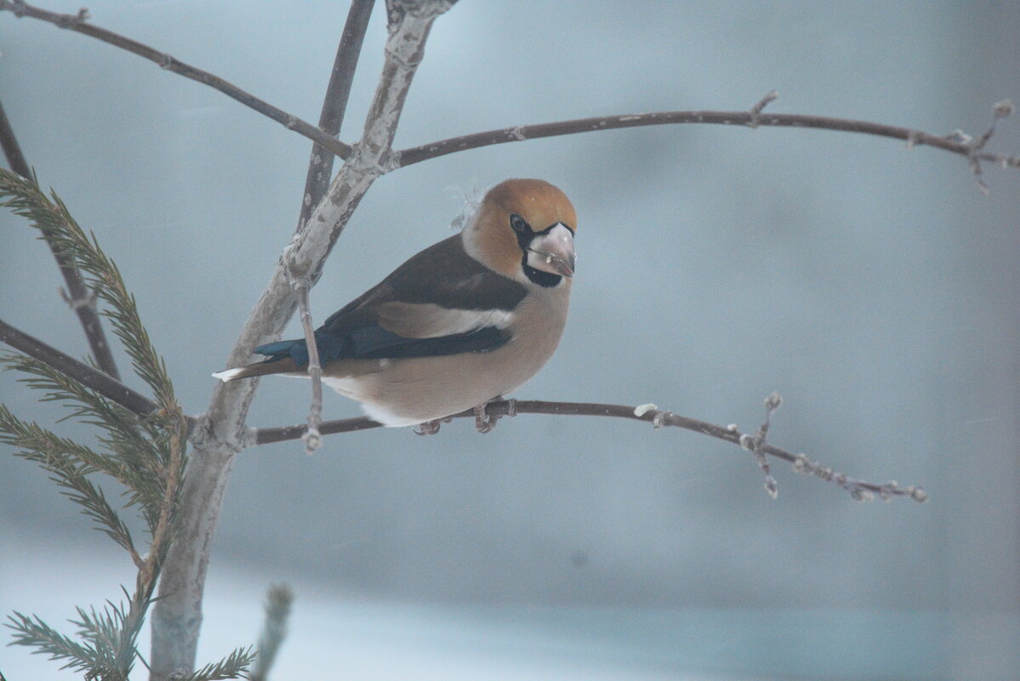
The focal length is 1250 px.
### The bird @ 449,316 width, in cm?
7.2 centimeters

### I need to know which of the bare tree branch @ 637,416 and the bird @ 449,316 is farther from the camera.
the bird

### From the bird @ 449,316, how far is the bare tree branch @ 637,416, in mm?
123 millimeters

